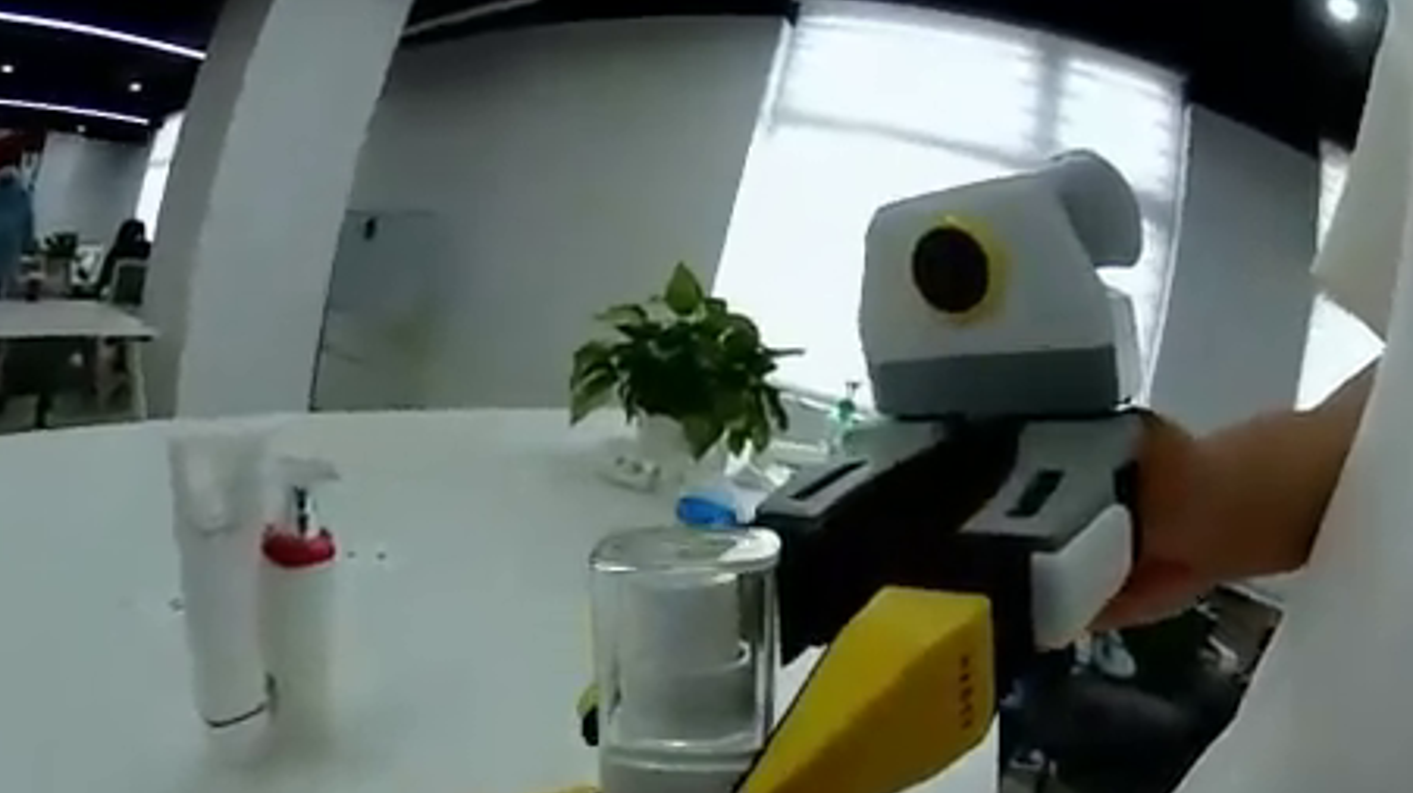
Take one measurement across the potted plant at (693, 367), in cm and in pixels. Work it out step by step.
Physical size ≈ 27.2 cm
Edge pixels: (639, 436), (736, 313)
Size in pixels = √((736 - 639)² + (436 - 313)²) = 157 px
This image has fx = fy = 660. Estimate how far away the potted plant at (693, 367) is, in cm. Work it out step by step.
Distance = focal length × physical size / size in pixels = 660 × 27.2 / 157 = 114.3 cm
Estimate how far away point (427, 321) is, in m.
3.020
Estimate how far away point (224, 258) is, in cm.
195.5
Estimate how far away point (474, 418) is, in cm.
133.1
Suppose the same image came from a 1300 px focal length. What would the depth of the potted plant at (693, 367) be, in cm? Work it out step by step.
Distance = focal length × physical size / size in pixels = 1300 × 27.2 / 157 = 225.2 cm
